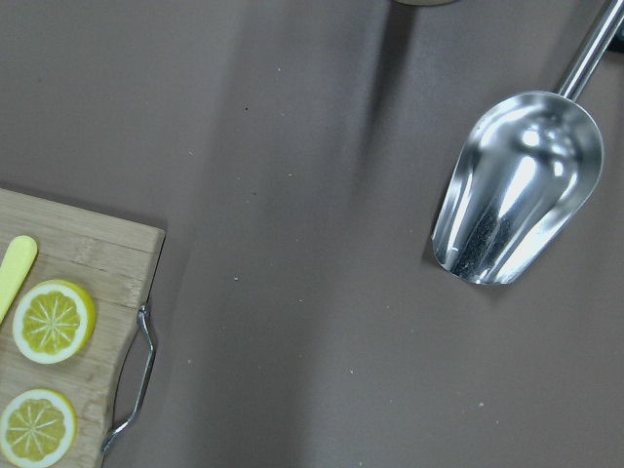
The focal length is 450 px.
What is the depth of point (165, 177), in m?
0.376
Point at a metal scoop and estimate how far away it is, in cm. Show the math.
Location: (529, 165)
Edge pixels: (499, 103), (593, 187)
Apparent span = √((593 − 499)² + (187 − 103)²) = 126 px
Actual span ≈ 9.3 cm
Distance from the camera = focal length × actual span ÷ apparent span = 450 × 9.3 ÷ 126 = 33.2 cm
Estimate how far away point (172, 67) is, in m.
0.386
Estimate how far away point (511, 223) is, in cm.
33.8
